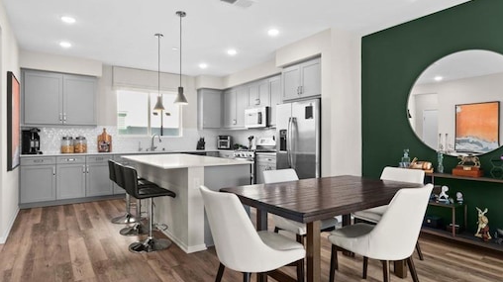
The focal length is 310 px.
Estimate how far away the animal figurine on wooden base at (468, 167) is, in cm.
339.8
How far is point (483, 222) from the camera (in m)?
3.291
